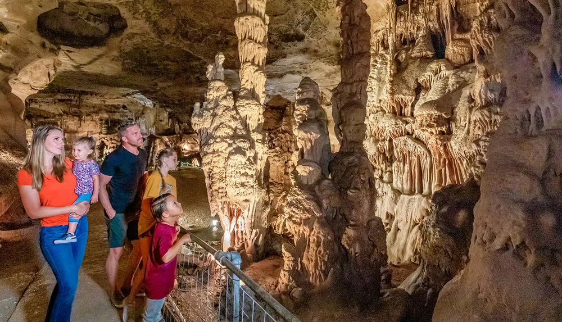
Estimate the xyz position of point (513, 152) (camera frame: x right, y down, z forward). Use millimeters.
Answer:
(2039, -74, 2738)

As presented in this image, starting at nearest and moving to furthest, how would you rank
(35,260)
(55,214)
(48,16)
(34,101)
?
(55,214), (35,260), (48,16), (34,101)

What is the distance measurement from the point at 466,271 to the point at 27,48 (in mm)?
9756

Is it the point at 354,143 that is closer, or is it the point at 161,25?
the point at 354,143

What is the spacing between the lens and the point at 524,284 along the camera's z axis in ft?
8.08

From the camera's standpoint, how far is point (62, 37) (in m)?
7.83

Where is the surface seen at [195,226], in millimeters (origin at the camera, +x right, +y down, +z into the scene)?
(-2811, 2171, 10305)

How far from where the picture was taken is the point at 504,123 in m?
2.90

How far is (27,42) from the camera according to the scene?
736 centimetres

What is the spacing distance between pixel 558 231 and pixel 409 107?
5.58m

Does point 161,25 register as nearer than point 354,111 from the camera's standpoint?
No

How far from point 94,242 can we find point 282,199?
120 inches

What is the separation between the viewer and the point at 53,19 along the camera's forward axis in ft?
24.6

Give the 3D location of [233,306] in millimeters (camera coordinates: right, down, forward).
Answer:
(-357, 1095, 2348)

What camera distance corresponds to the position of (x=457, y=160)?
6363 millimetres

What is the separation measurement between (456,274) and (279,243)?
520cm

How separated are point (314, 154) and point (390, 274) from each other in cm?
284

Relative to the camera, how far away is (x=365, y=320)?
396 cm

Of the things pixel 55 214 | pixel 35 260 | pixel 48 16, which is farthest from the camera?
pixel 48 16

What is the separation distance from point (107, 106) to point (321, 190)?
44.4ft

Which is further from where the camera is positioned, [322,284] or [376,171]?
[376,171]

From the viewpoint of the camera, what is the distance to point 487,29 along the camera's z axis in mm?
5309

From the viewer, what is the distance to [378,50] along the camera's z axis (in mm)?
8250
